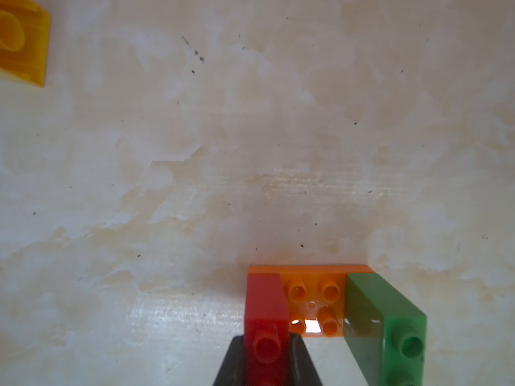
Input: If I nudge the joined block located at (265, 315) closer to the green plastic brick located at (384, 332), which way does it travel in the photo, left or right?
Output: Right.
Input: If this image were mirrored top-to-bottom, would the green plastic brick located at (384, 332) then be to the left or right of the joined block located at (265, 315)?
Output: Right.
